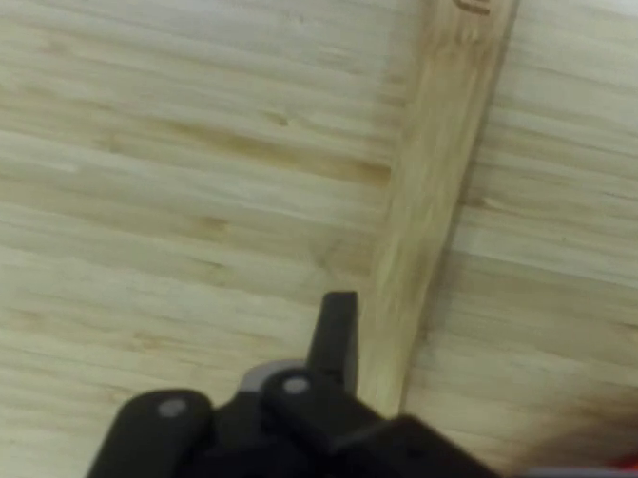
Query: Which one is closer up, the point at (x=551, y=112) or the point at (x=301, y=304)?
1) the point at (x=551, y=112) 2) the point at (x=301, y=304)
Result: 1
Query: Could you estimate how far the point at (x=490, y=80) is from the camera?
1) 0.820 m 2) 0.212 m 3) 1.611 m 4) 0.417 m
Result: 2
Query: i need the depth for the point at (x=331, y=184)
1) 1.319 m 2) 0.232 m 3) 0.739 m 4) 0.414 m
Result: 2
Query: What's the as-the-crow-flies distance from the point at (x=427, y=386) to the point at (x=331, y=184)?
1) 0.039 m 2) 0.084 m
Result: 2
Query: Find the distance between the point at (x=87, y=59) and the camera.
1) 0.107 m 2) 0.230 m
Result: 2
